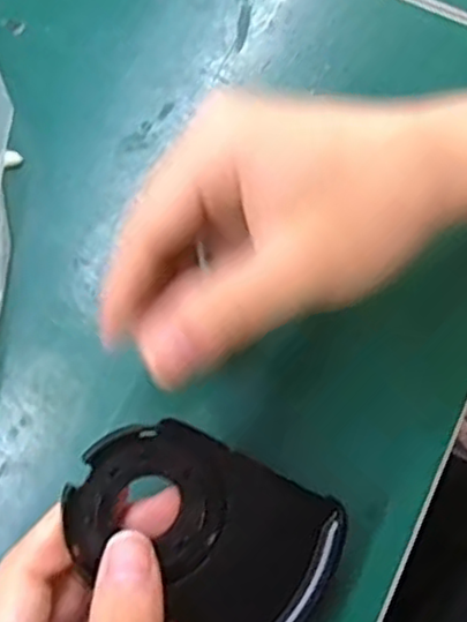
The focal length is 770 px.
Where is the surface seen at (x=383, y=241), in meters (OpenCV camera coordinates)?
(0.046, -0.021, 0.239)

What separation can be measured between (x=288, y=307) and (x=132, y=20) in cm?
19.7

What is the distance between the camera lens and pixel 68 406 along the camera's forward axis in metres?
0.31

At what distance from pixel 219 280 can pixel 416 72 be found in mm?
188

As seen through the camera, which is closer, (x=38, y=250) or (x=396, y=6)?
(x=38, y=250)

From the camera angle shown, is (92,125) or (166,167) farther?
(92,125)

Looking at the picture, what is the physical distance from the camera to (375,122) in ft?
0.79

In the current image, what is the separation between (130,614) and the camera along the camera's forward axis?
8.66 inches

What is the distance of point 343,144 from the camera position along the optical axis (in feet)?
0.78

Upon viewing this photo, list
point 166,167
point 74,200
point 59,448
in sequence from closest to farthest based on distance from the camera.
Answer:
point 166,167, point 59,448, point 74,200

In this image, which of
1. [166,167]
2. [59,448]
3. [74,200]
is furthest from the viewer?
[74,200]

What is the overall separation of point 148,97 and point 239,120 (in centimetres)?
12.4

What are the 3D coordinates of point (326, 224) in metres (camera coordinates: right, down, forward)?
(0.029, -0.027, 0.236)

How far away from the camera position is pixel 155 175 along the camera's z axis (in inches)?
9.48

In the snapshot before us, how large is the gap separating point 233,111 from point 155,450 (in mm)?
110

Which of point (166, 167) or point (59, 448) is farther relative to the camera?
point (59, 448)

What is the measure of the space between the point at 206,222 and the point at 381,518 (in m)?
0.14

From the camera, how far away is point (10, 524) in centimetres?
29.3

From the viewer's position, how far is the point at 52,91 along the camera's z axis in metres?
0.35

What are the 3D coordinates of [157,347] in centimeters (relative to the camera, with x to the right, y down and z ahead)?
(-2.3, 1.1, 22.7)

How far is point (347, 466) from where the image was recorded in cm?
31.0

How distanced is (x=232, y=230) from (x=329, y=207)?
0.100ft

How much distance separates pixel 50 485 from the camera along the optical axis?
0.30 meters
